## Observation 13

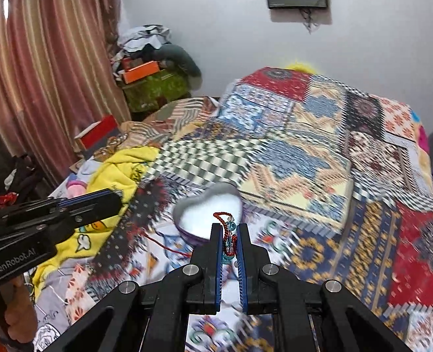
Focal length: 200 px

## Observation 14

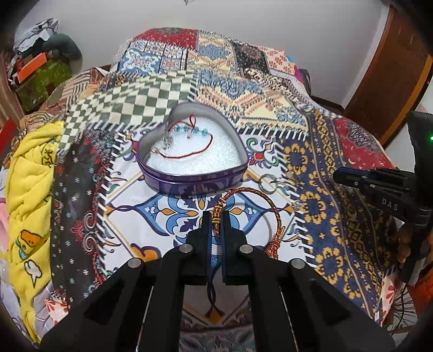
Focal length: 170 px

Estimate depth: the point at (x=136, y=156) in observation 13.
The depth is 55.3 centimetres.
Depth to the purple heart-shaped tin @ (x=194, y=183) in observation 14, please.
The depth is 13.6 centimetres.
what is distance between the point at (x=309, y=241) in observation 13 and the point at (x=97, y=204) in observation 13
23.8 centimetres
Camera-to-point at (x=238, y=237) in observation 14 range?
Roughly 9.1 centimetres.
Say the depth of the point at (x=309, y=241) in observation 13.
23.1 centimetres, roughly.
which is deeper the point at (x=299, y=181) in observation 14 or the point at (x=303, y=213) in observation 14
The point at (x=299, y=181) in observation 14, it's more distant.
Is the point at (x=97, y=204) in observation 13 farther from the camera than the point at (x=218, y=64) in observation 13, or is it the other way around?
I think the point at (x=218, y=64) in observation 13.
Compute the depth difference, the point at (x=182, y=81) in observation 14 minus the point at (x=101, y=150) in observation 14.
by 5.1 centimetres
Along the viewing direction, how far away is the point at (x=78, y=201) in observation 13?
Its depth is about 12.3 centimetres.
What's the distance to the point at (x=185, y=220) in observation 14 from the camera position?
Approximately 13.5 centimetres.
